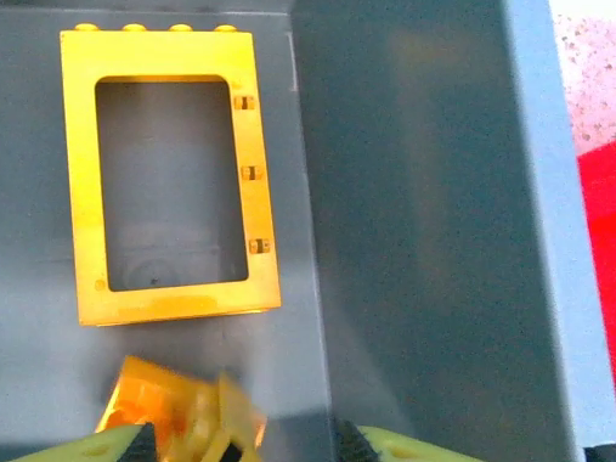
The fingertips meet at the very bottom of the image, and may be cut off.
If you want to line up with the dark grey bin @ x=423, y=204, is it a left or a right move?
Right.
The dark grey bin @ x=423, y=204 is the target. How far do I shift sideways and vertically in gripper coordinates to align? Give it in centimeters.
Right 4.2 cm and up 3.6 cm.
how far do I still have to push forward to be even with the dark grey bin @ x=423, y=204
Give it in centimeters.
Approximately 4.4 cm.
